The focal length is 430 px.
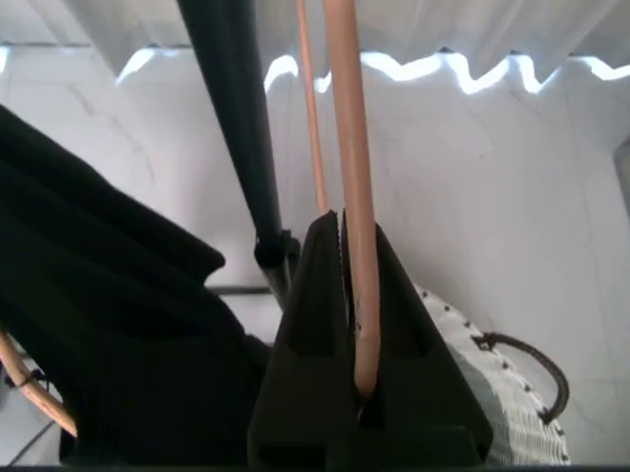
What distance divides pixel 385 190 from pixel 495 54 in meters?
0.51

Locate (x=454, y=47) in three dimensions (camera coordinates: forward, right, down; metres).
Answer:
(1.207, 0.397, -0.537)

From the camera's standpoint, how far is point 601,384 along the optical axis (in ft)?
3.44

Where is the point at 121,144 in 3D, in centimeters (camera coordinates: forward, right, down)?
(114.6, -53.3, -25.1)

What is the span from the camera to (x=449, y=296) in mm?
1092

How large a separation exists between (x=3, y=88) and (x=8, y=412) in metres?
0.88

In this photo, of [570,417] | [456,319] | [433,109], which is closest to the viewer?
[456,319]

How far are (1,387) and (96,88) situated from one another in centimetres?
81.6

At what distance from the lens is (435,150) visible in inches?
47.14

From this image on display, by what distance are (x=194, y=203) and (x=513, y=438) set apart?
0.88m

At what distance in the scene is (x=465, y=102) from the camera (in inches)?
48.80

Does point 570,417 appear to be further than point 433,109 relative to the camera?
No

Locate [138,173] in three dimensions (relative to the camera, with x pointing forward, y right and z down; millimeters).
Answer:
(1128, -478, -169)

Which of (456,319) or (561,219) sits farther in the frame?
(561,219)

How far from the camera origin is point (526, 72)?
49.90 inches

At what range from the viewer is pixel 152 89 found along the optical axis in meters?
1.19

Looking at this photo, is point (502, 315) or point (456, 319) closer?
point (456, 319)

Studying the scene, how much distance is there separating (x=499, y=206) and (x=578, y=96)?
1.485 ft

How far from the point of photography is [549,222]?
115.7 cm

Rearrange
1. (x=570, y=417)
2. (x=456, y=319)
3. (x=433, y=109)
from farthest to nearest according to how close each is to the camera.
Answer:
(x=433, y=109)
(x=570, y=417)
(x=456, y=319)

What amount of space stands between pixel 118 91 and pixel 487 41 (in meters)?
1.04

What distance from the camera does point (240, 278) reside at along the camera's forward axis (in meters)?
1.07

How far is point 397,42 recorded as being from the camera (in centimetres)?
118.9
